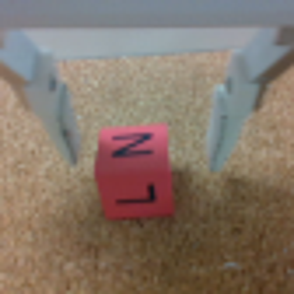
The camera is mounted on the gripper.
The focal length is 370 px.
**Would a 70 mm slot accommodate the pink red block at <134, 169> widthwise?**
yes

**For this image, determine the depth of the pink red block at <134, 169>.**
166 mm

